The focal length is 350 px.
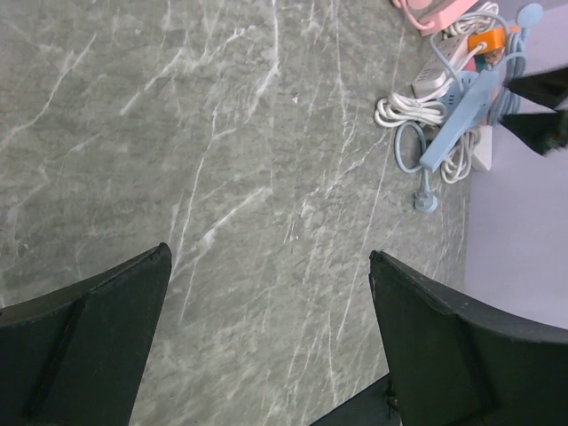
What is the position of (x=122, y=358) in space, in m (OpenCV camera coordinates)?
(-0.050, 0.045, 0.107)

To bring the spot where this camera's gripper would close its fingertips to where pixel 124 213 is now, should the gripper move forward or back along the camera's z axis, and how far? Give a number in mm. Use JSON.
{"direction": "forward", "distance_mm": 125}

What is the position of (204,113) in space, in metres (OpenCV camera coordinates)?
(-0.071, -0.093, 0.317)

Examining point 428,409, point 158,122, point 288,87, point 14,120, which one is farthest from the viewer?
point 288,87

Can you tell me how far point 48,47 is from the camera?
232mm

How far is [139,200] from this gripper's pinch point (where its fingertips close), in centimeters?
17.6

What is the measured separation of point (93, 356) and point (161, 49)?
266mm

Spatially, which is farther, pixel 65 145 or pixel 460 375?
pixel 65 145

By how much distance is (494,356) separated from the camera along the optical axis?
6.0 cm

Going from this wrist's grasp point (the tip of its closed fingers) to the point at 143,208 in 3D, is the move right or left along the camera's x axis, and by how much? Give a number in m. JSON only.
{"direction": "left", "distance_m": 0.109}

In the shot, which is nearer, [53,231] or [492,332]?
[492,332]

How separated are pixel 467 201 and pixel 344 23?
54.7 cm

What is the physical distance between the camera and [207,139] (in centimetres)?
32.1

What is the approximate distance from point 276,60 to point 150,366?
0.32 m

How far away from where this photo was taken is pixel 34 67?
0.746 ft

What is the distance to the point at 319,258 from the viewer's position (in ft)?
1.47

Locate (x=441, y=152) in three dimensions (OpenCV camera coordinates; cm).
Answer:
(26.7, -10.6, 58.2)

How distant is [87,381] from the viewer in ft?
0.29

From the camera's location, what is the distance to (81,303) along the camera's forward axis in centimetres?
8.6

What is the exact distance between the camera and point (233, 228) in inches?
13.76

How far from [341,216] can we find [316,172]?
7.8 cm

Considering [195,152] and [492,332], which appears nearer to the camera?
[492,332]

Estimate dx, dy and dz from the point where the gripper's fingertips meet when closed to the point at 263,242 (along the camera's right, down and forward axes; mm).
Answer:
(-15, 12, 228)

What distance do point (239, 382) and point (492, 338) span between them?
35.5 centimetres

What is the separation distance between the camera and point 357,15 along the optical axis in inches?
18.24

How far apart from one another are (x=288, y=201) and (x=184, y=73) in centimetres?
17.4

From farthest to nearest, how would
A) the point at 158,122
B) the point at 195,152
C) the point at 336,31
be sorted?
the point at 336,31
the point at 195,152
the point at 158,122
